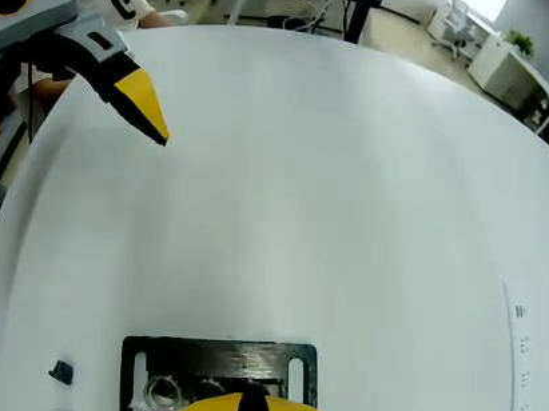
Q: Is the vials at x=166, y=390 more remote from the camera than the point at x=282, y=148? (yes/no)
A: no
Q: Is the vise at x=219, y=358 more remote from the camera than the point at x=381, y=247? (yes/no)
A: no
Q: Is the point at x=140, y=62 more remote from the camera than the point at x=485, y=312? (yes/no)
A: yes
